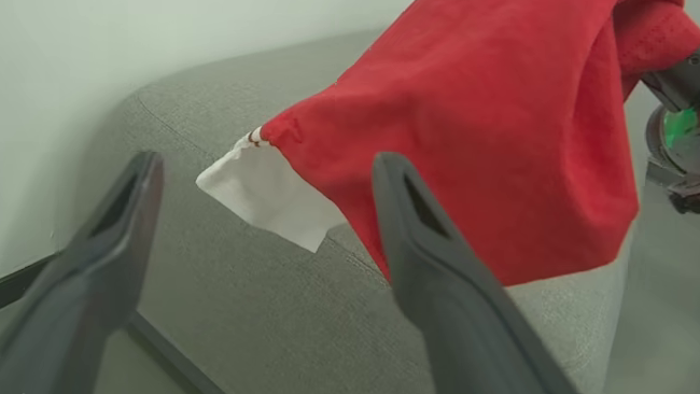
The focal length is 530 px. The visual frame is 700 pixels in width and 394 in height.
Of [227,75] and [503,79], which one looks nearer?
[503,79]

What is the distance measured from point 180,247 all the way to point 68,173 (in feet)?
0.708

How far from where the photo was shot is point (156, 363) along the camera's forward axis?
66.2 cm

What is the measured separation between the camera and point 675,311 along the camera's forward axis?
48.08 inches

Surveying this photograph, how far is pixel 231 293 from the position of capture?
1.649 ft

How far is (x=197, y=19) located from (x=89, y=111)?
0.186 m

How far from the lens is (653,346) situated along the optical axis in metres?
1.093

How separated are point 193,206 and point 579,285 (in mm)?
359

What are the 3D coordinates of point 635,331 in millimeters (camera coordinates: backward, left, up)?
(-1111, -542, -255)

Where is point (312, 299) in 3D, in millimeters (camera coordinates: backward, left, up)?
(-467, 33, -90)

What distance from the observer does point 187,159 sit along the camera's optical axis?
505mm

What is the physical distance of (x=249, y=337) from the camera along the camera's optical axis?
50.5cm

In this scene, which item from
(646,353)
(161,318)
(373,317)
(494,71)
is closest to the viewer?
(494,71)

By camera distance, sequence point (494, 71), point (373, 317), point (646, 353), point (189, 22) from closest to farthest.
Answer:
point (494, 71)
point (373, 317)
point (189, 22)
point (646, 353)

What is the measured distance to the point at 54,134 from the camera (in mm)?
558

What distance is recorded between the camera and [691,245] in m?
1.516

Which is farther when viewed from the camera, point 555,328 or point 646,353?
point 646,353

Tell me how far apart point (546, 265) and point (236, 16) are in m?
0.619

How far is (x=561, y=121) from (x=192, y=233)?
389mm

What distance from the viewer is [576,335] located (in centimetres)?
46.8

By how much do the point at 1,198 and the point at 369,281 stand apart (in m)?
0.424

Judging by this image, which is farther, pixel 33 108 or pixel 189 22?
pixel 189 22

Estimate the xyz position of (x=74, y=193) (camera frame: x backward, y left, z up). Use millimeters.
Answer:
(-636, 354, 2)
